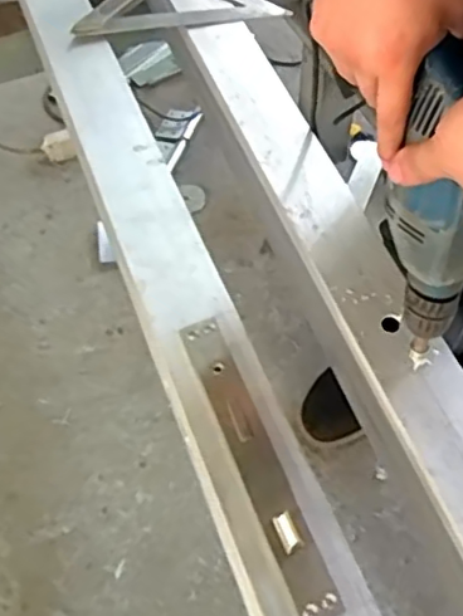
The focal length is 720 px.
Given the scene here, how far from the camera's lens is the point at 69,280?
4.232 ft

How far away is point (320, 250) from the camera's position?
67.4 cm

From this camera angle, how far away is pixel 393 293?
63.7 cm

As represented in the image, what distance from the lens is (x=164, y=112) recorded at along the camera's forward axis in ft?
5.002

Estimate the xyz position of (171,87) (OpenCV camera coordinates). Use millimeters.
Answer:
(-133, -487, 1557)

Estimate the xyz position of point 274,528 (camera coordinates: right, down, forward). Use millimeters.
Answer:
(33, 149, 548)

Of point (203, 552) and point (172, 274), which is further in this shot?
point (203, 552)

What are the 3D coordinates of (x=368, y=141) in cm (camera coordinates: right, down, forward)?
(27.4, -33.7, 140.8)

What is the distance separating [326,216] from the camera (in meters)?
0.689

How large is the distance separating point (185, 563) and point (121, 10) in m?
0.719

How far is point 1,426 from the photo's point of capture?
45.37 inches

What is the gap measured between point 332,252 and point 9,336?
2.403 feet

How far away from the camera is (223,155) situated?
139.2 cm

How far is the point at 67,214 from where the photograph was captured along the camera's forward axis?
1392 millimetres

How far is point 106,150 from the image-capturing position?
0.726 meters

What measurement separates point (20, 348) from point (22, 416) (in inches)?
4.32

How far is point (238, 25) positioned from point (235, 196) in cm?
53.3

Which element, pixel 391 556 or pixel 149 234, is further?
pixel 391 556

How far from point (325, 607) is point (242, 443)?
122 mm

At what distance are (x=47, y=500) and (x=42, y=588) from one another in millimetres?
106
